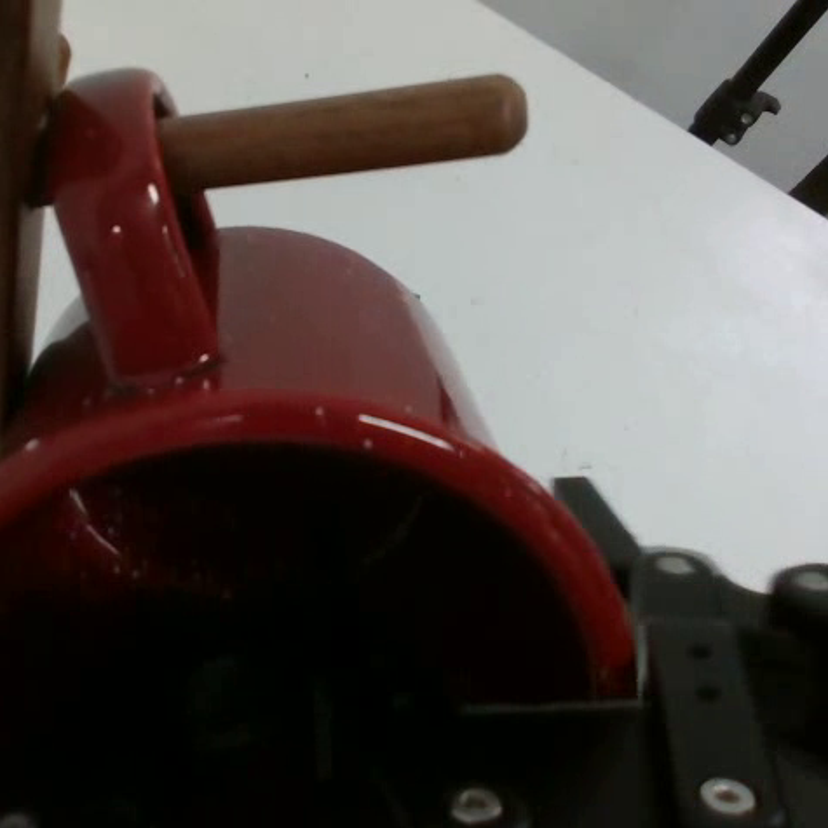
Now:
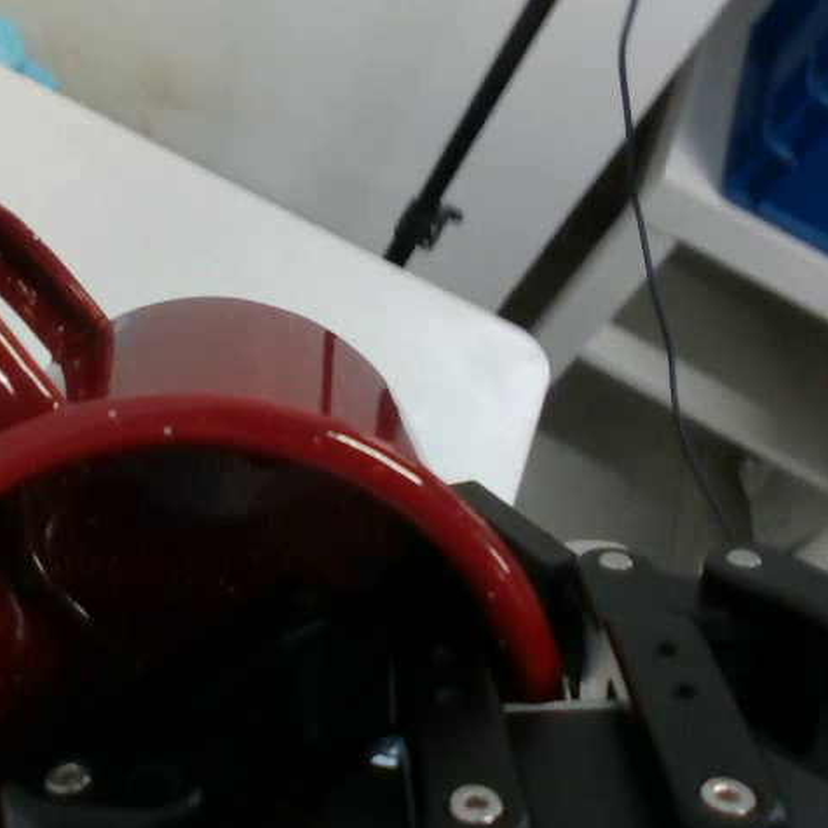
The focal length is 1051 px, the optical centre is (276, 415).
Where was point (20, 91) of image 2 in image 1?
out of view
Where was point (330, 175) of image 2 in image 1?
[591, 58]
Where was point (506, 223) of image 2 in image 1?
[790, 126]
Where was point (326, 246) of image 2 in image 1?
[656, 131]
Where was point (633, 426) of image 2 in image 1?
out of view
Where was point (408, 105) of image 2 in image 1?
out of view
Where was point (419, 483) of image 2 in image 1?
moved
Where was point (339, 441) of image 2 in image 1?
moved
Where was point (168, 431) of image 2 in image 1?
moved
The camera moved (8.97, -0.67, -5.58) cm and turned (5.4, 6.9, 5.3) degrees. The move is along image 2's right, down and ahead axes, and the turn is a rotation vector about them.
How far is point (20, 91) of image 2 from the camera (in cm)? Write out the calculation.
In image 1: out of view, so can't triangulate
Depth: about 65.7 cm
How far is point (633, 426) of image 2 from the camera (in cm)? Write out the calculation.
In image 1: out of view, so can't triangulate
Depth: about 150.9 cm
